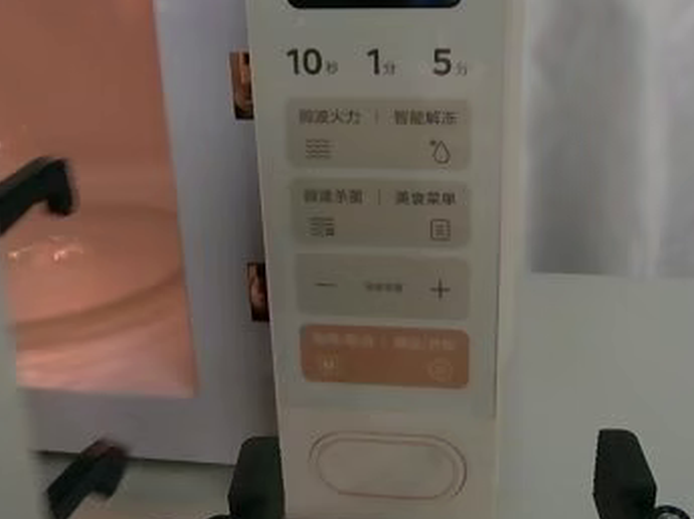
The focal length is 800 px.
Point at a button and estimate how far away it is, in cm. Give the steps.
Location: (387, 467)
Edge pixels: (310, 462), (464, 469)
Span in pixels = sqrt((464 - 310)^2 + (469 - 462)^2) = 154 px
Real span ≈ 5.8 cm
Distance = focal length * real span / span in pixels = 800 * 5.8 / 154 = 30.1 cm
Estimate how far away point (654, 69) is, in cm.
59.1
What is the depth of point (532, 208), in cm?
63.9
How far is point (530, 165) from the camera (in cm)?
62.9
